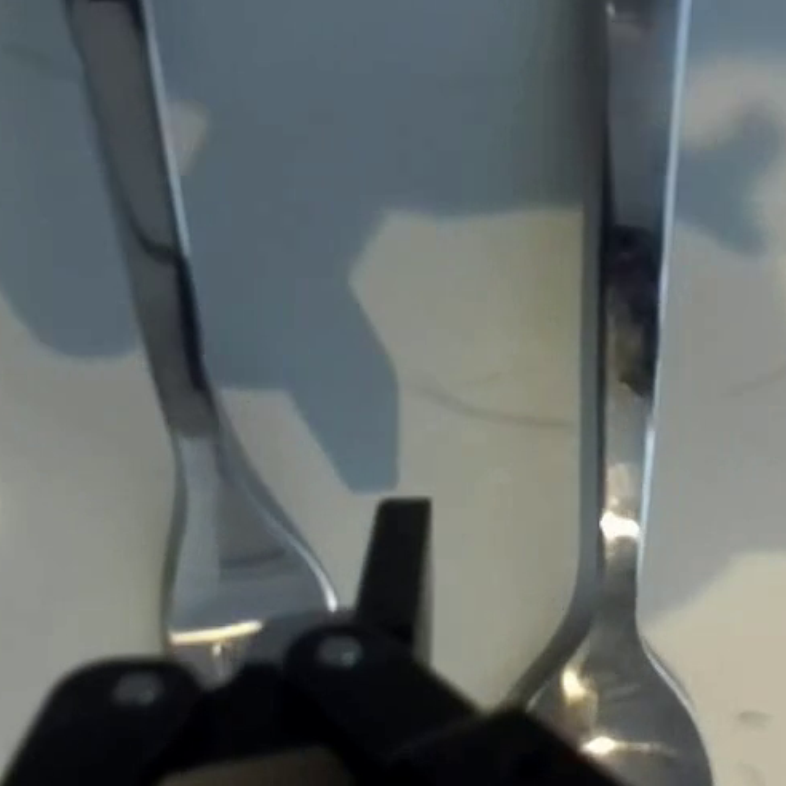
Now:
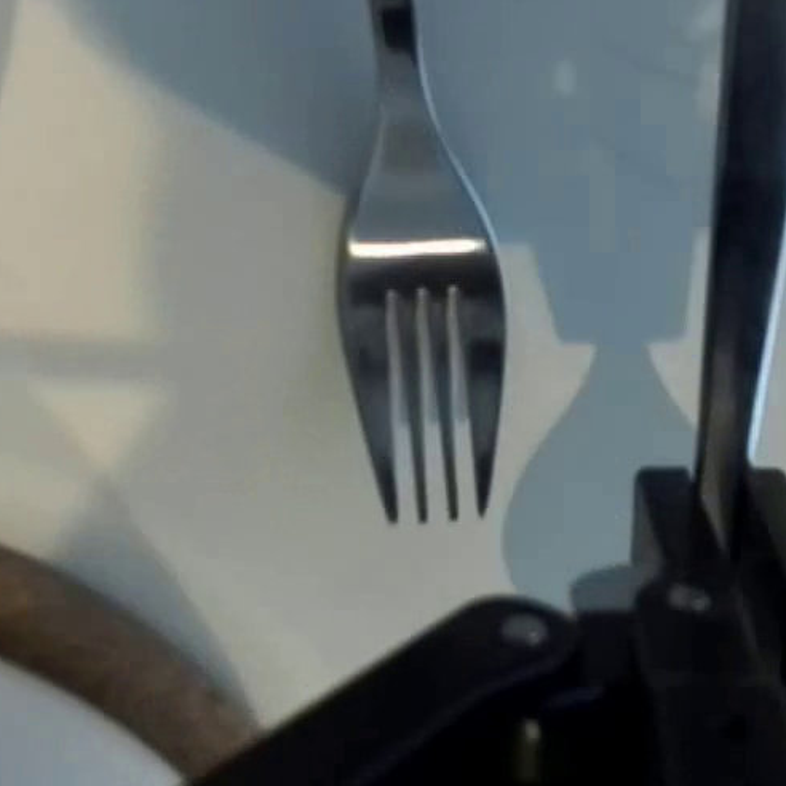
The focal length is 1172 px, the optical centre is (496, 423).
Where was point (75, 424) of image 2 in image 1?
out of view
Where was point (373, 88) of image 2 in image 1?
[184, 456]
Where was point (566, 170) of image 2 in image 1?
hidden
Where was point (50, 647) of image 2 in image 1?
out of view
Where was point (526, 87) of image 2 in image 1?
[349, 440]
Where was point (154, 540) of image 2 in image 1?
out of view
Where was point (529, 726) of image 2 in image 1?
on the gripper
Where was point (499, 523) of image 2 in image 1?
out of view
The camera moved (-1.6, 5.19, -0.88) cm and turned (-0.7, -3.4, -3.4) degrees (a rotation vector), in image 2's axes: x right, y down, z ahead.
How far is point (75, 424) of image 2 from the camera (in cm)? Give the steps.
In image 1: out of view, so can't triangulate
Estimated depth ≈ 20.4 cm
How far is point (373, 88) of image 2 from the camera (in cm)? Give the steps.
In image 1: (184, 456)
Lens distortion: small
With the camera's turn undone = (184, 456) rotated by (0.7, 3.4, 3.4) degrees = (256, 425)
Disparity in y = 425 − 88 = 337 px
Pixels from centre = 425 − 423 = 2 px
Depth = (focal length × move down − pixels from centre × move ahead) / disparity = (1172 × 5.19 − 2 × (-0.88)) / 337 = (6082.68 − (-1.76)) / 337 = 6084.44 / 337 = 18.1 cm
